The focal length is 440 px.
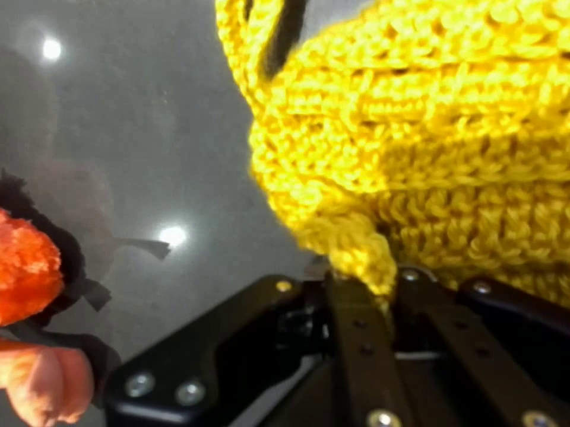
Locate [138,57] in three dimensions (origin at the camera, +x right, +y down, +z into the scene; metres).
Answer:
(-0.066, -0.071, 0.196)

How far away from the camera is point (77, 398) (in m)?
0.208

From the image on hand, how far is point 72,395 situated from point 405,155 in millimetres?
187

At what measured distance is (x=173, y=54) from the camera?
190 mm

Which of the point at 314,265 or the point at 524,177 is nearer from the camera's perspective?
the point at 524,177

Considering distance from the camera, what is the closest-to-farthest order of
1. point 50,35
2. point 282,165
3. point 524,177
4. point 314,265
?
point 524,177
point 282,165
point 314,265
point 50,35

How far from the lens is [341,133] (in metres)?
0.146

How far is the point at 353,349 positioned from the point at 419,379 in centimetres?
1.5

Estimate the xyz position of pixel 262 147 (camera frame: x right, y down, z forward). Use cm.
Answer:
(-0.8, -2.4, 15.9)

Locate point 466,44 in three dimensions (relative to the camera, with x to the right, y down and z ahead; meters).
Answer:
(0.051, -0.048, 0.124)

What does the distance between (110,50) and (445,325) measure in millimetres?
185

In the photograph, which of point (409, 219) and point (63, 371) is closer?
point (409, 219)

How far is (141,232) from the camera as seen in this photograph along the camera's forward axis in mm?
211

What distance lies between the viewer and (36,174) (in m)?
0.226

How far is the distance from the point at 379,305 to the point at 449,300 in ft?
0.060

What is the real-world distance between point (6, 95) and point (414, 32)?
0.674 feet

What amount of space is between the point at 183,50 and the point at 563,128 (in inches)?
5.75

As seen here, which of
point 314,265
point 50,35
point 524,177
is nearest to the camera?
point 524,177

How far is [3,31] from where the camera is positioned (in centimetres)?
21.8

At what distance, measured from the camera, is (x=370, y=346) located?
0.297 ft

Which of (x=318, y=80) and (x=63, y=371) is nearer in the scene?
(x=318, y=80)

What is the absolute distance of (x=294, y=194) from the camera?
0.152m

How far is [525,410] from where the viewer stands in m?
0.072
